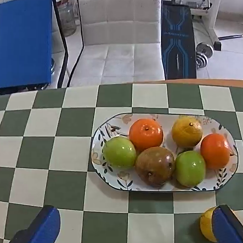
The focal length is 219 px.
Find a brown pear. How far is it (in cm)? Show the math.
Position in the image: (155, 166)
Opposite edges: (140, 176), (173, 155)
Size in pixels = √((173 − 140)² + (176 − 155)²) = 39 px
True size ≈ 6.3 cm
Distance = focal length × true size ÷ size in pixels = 219 × 6.3 ÷ 39 = 35.4 cm
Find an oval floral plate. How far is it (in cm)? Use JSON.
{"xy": [228, 170], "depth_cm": 37.7}
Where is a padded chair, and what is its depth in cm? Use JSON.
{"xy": [121, 29], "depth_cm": 96.8}
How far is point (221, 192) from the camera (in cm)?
38.0
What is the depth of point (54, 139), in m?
0.435
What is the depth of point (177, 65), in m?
1.379
